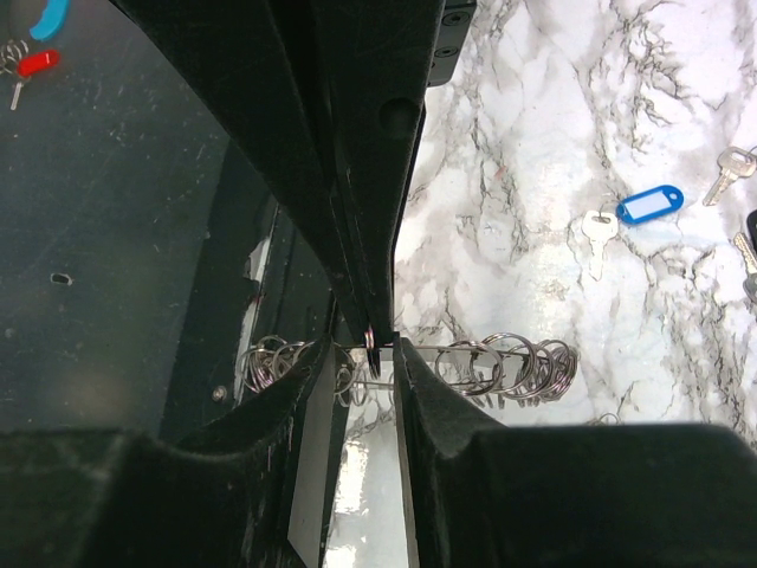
Input: Is the blue-tagged key at (647, 204) narrow enough to go between the gripper's fingers at their full opening of 1 cm? Yes or no?
Output: No
Input: Which horizontal direction should the bare key at (595, 230) be moved so that it is in the centre of the image, not off to one side?
Output: left
